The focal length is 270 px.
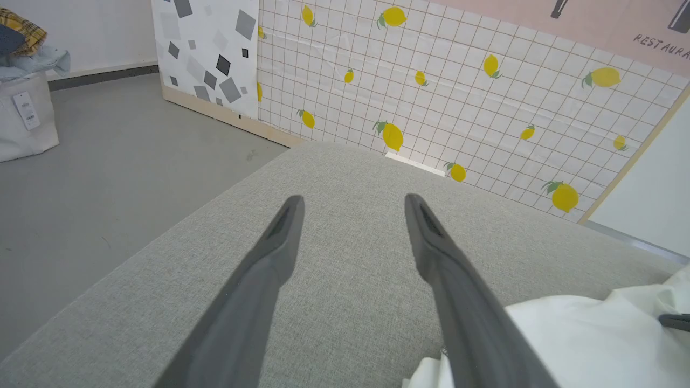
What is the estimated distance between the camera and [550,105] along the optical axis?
2.434 ft

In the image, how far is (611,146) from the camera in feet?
2.378

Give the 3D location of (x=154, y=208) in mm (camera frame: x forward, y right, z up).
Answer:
(769, -558, -73)

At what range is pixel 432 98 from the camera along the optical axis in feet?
2.793

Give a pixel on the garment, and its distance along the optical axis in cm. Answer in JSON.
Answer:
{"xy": [582, 339], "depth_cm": 21.2}

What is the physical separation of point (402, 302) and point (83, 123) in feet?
4.811

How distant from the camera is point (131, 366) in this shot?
6.10 inches

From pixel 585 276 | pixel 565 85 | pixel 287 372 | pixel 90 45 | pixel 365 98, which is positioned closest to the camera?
pixel 287 372

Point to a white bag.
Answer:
(25, 113)

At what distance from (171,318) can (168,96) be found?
1.434 meters

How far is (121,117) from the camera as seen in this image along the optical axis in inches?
45.61

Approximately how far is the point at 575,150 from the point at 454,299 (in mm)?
960

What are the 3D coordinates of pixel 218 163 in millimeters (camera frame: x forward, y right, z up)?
(1003, -478, 79)

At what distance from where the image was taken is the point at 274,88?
3.426 feet

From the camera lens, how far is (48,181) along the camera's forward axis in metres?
0.773

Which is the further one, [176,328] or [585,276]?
[585,276]

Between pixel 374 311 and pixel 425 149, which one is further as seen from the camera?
pixel 425 149

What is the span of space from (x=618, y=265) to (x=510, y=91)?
1.983 ft

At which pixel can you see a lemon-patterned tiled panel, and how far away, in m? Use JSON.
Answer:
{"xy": [457, 91], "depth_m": 0.816}

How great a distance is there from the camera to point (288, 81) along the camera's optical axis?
1.007 metres
